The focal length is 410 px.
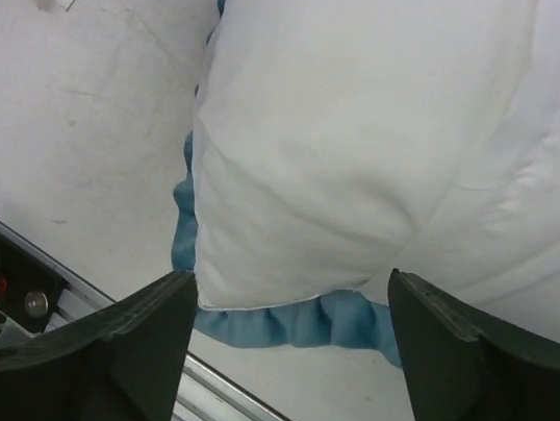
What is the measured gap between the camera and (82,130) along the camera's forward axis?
43.7 cm

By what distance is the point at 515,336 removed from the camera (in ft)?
0.271

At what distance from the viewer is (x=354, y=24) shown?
17.2 centimetres

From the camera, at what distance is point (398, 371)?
33.9 cm

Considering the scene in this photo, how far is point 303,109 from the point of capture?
0.596 feet

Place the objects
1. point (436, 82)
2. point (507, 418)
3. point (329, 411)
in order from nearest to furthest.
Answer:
point (507, 418), point (436, 82), point (329, 411)

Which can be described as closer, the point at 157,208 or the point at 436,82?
the point at 436,82

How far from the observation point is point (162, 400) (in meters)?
0.118

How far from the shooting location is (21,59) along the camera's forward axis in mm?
462

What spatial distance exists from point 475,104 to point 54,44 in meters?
0.455

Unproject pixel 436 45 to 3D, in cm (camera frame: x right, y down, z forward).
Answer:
(6.1, -6.4, 15.8)

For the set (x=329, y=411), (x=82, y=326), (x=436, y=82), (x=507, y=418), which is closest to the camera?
(x=507, y=418)

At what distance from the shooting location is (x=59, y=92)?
447 millimetres

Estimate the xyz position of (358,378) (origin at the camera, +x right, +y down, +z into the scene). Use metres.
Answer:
(0.068, 0.146, 0.348)

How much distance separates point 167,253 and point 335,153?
27.3cm

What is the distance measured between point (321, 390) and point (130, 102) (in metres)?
0.334

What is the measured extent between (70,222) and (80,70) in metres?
0.161

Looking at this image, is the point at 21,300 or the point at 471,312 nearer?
the point at 471,312

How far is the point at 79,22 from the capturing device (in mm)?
442

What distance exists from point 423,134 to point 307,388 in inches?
10.87

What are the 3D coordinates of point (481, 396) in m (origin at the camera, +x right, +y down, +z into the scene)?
(0.040, 0.036, 0.077)

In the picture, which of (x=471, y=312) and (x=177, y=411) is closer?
(x=471, y=312)

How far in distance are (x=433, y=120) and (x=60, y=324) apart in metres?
0.432
